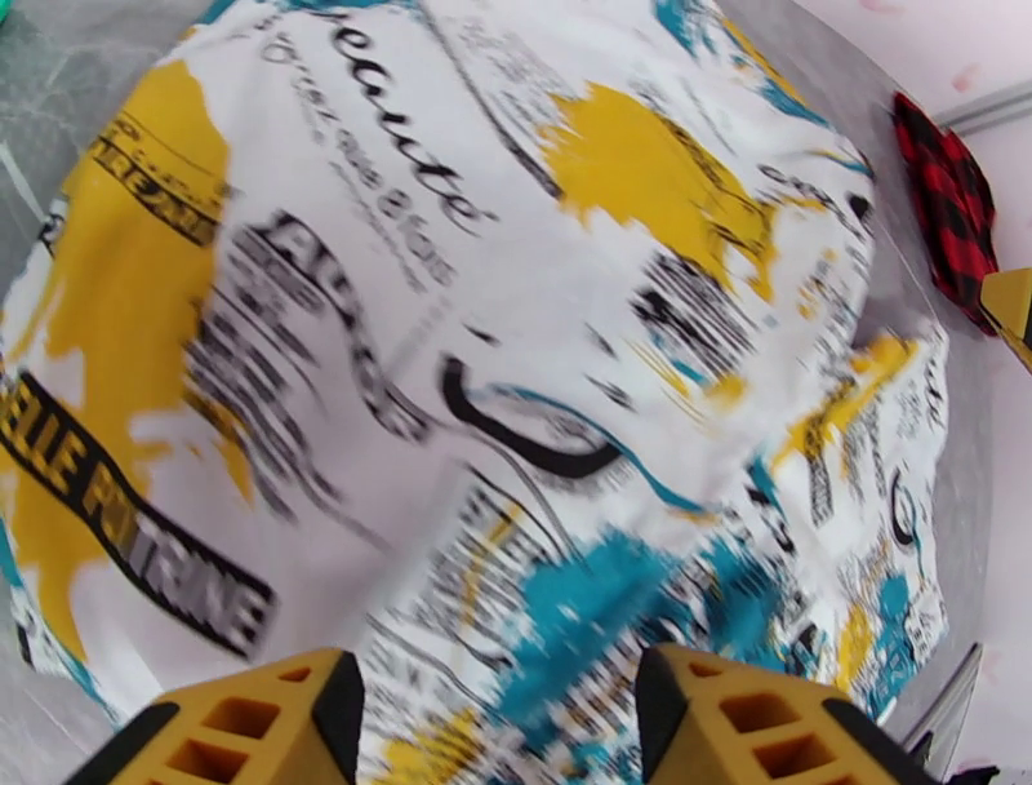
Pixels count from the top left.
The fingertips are 0.085 meters off the table.
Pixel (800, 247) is 0.016 meters above the table.
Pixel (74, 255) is 0.038 meters above the table.
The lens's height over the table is 0.170 meters.
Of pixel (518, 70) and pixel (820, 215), pixel (518, 70) is lower.
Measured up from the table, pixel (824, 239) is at 0.025 meters.
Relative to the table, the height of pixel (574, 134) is 0.000 meters.
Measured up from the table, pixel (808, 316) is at 0.019 meters.
